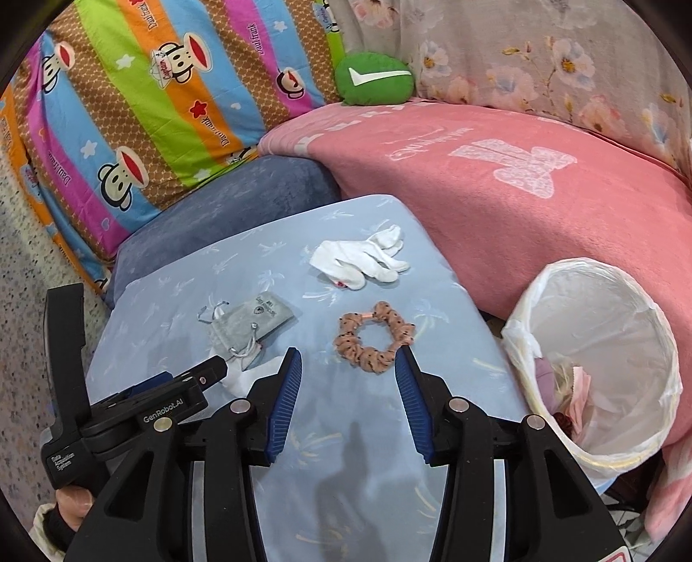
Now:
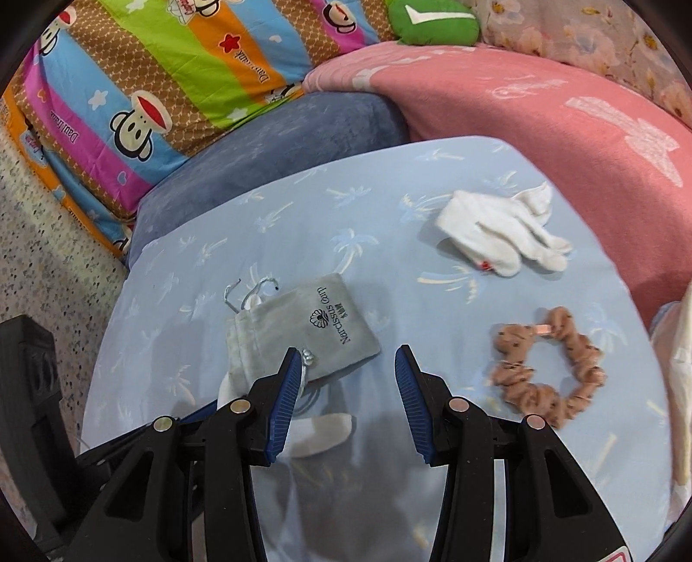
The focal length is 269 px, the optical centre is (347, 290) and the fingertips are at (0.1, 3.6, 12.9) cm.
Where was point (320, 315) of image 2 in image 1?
[259, 309]
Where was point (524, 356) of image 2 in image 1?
[354, 330]
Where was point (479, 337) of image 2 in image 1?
[333, 324]
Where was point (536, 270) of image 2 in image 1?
[378, 283]
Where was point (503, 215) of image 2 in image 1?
[355, 252]
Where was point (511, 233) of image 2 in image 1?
[359, 262]
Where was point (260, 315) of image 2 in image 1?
[225, 319]
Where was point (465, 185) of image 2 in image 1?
[347, 235]
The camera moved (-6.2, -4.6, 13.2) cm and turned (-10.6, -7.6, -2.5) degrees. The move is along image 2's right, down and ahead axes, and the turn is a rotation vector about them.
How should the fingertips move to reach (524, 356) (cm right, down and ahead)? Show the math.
Match in image 1: (354, 330)
Lens distortion: too large to triangulate
Estimated depth ≈ 12.2 cm
Right of the camera ≈ 9.8 cm
Down from the camera ≈ 3.7 cm
Offset = (right, down, depth) − fingertips = (9.8, 3.7, 12.2) − (0.1, 3.6, 12.9) = (9.7, 0.1, -0.7) cm
Is that point where the fingertips would close? no
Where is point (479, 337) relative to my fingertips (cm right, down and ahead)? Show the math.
Match in image 1: (333, 324)
Lens distortion: too large to triangulate
Estimated depth ≈ 15.3 cm
Right of the camera ≈ 8.3 cm
Down from the camera ≈ 2.9 cm
Offset = (right, down, depth) − fingertips = (8.3, 2.9, 15.3) − (0.1, 3.6, 12.9) = (8.2, -0.7, 2.4) cm
Is that point where the fingertips would close? no
